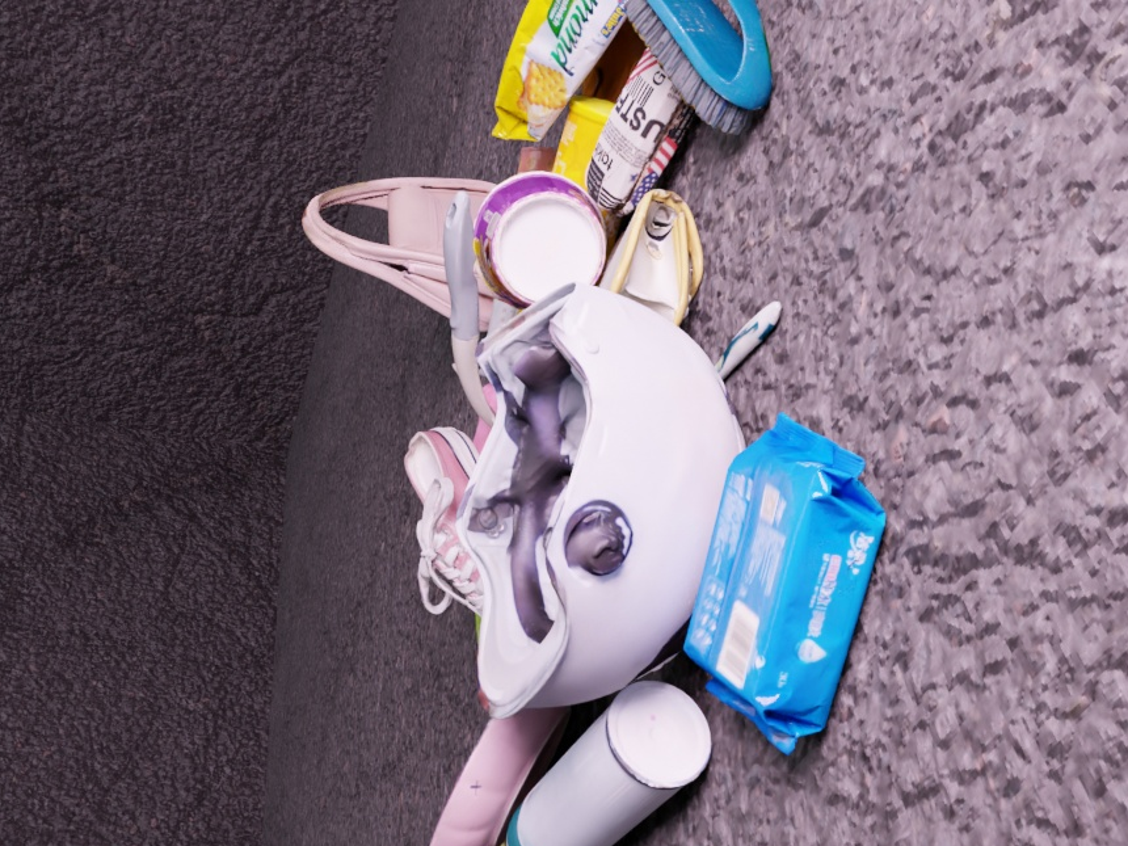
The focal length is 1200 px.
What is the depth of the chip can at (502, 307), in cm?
112.1
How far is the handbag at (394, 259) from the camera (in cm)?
131.0
